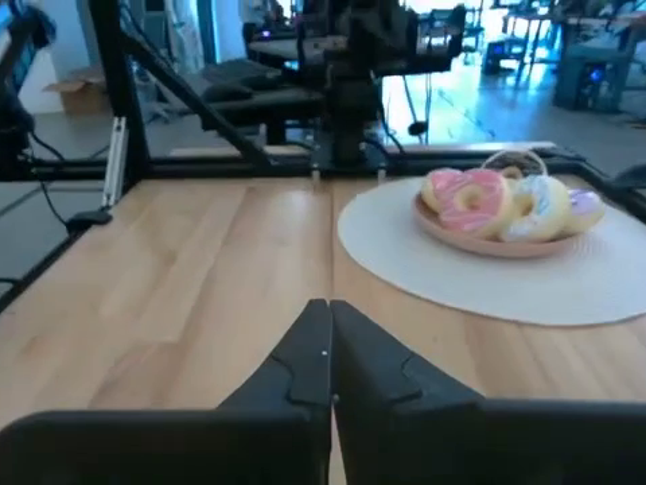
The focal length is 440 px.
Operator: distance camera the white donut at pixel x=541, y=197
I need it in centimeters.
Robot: Approx. 45.2 cm.
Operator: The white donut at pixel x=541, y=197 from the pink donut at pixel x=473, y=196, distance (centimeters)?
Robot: Approx. 6.8 cm.
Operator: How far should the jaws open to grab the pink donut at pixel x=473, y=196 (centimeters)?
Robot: Approx. 7.7 cm.
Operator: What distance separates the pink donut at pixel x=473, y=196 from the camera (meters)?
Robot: Approx. 0.492 m.
